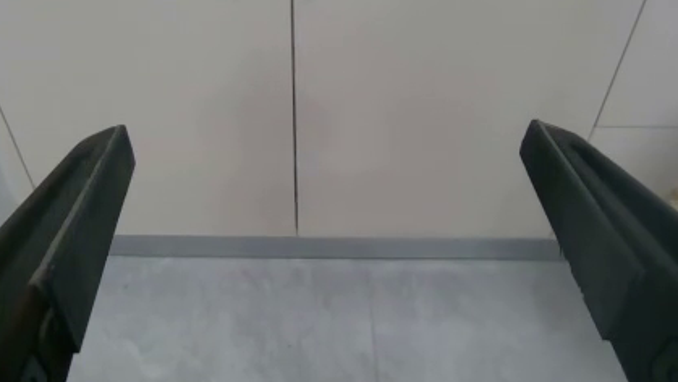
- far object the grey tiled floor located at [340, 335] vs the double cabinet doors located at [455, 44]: The grey tiled floor
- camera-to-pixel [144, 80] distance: 67.3 cm
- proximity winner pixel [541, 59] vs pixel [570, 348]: Pixel [541, 59]
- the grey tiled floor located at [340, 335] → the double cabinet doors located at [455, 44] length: 50.5 cm
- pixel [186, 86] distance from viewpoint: 68.4 cm
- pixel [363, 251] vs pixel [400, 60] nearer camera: Pixel [400, 60]
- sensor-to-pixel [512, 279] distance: 98.4 cm
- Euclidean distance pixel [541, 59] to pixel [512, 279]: 44.8 cm
